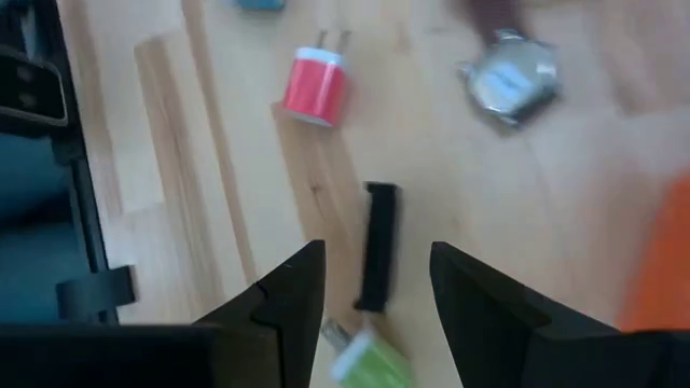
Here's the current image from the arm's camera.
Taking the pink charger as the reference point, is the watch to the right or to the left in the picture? Right
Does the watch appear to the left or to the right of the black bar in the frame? Right
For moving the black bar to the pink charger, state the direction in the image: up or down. Up
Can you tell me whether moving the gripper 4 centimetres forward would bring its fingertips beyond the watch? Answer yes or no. No
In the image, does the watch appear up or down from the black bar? Up
